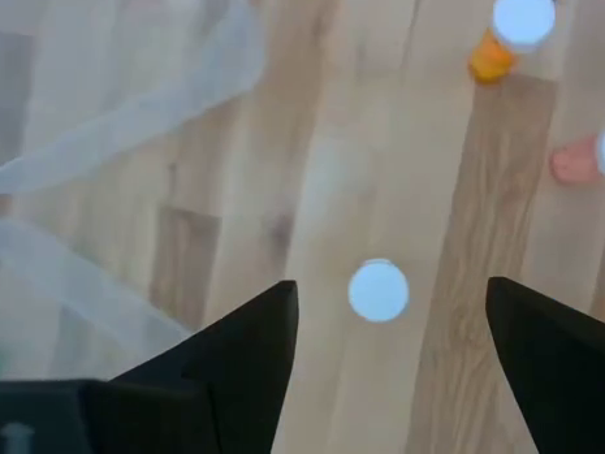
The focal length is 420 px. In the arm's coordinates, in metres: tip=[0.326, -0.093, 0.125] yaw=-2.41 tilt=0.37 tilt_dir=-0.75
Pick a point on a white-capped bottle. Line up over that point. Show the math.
White-capped bottle: pixel (379, 289)
Where the gripper would land: (381, 272)
Offset right in the image: about 0.000 m
Offset up in the image: about -0.008 m
Image right, in the arm's axes = (cos(yaw), sin(yaw)) = (cos(-2.41), sin(-2.41)) = (-0.744, -0.668)
Image up, in the arm's axes = (-sin(yaw), cos(yaw)) = (0.668, -0.744)
Move = offset right * image right + offset up * image up = 0.000 * (-0.744, -0.668) + (-0.008) * (0.668, -0.744) = (-0.005, 0.006) m
New position = tip + move = (0.326, -0.093) + (-0.005, 0.006) = (0.321, -0.087) m
Length of the move = sqrt((-0.005)^2 + 0.006^2) = 0.008 m
Lined up to begin with (within 0.02 m)? 0.008 < 0.02, so yes
